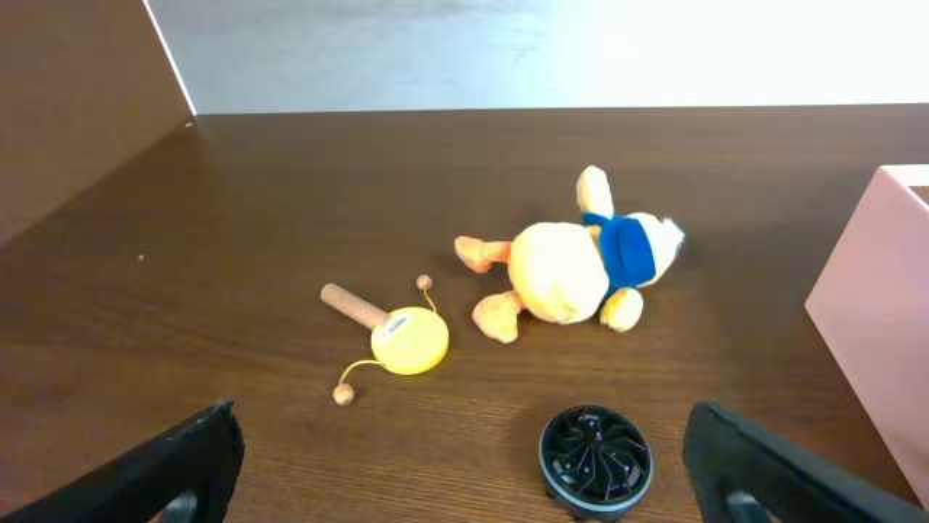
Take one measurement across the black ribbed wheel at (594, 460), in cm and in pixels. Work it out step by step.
Physical span ≈ 5.1 cm
Endpoints: (556, 497), (632, 425)
Apparent span = √((632 - 556)² + (497 - 425)²) = 105 px
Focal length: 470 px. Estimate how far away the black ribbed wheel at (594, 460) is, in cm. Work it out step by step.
Distance = focal length × physical span / apparent span = 470 × 5.1 / 105 = 22.8 cm
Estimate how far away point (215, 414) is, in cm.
8.8
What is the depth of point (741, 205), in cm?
40.2
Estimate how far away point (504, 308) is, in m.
0.309
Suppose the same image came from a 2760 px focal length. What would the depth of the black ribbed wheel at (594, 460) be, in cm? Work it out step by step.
Distance = focal length × physical span / apparent span = 2760 × 5.1 / 105 = 134.1 cm
